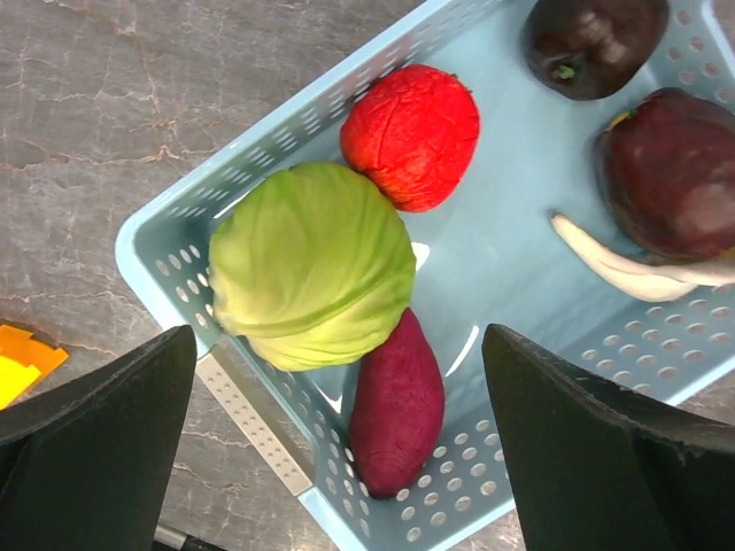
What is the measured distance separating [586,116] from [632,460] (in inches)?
10.11

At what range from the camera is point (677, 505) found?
0.065 metres

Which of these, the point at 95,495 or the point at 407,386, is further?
the point at 407,386

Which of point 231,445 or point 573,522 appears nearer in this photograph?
point 573,522

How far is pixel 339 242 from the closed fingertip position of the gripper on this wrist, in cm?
6.6

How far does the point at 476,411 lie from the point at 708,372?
12.3 centimetres

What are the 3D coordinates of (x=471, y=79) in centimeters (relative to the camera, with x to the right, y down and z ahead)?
(5.7, -10.9, 27.9)

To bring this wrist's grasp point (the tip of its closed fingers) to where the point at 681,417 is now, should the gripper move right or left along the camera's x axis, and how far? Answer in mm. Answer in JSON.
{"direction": "right", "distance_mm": 62}

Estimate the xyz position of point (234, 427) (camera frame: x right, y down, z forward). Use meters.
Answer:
(-0.083, 0.095, 0.307)

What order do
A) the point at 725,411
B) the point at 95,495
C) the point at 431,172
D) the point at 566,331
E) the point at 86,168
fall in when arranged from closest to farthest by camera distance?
1. the point at 95,495
2. the point at 431,172
3. the point at 86,168
4. the point at 566,331
5. the point at 725,411

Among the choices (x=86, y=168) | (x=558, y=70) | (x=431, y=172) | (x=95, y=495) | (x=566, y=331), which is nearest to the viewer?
(x=95, y=495)

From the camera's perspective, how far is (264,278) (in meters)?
0.203

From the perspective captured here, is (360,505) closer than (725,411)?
Yes

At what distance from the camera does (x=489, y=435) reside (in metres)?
0.280

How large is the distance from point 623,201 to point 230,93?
0.705 ft

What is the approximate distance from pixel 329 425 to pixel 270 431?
0.074 meters

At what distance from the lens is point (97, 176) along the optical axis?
0.898ft

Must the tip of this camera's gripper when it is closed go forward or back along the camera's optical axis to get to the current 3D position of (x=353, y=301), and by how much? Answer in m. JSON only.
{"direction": "forward", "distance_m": 0.062}

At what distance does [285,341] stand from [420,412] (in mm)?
92

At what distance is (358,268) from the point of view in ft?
0.693

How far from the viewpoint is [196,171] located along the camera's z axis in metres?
0.196

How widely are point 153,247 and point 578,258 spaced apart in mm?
236

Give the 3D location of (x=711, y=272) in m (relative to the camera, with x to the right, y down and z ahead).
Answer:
(0.167, -0.001, 0.247)

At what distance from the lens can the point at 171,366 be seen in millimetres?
126

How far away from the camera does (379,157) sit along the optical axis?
222 millimetres

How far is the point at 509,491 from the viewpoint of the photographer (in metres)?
0.239

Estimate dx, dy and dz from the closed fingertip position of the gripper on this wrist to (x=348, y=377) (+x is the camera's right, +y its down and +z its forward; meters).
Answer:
(-0.003, 0.043, 0.152)
